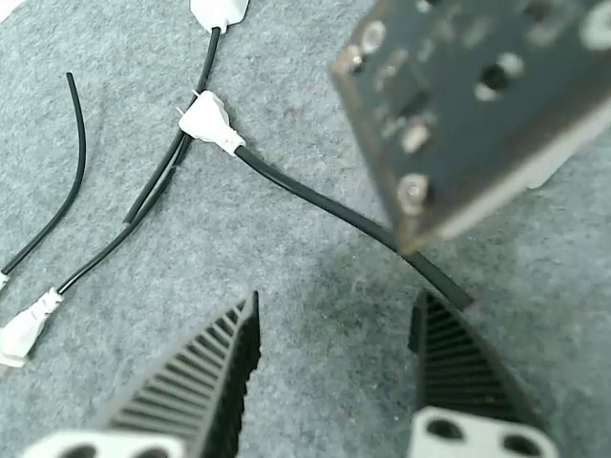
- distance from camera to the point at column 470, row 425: 7.2 centimeters.
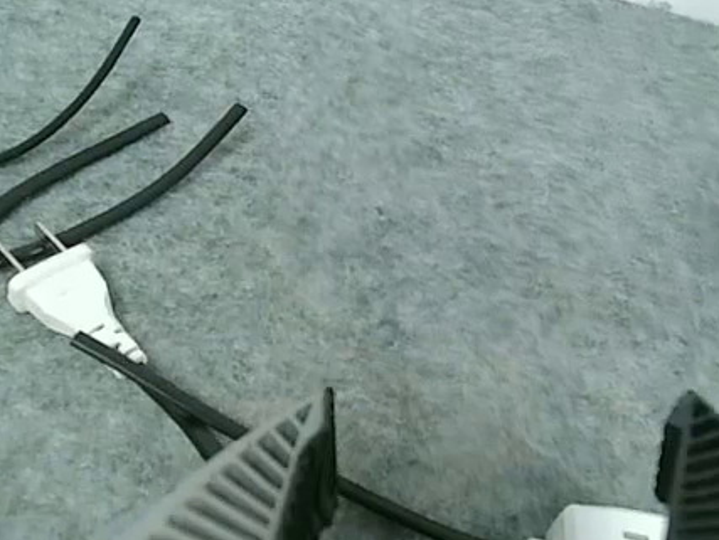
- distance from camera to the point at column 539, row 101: 28.6 centimeters.
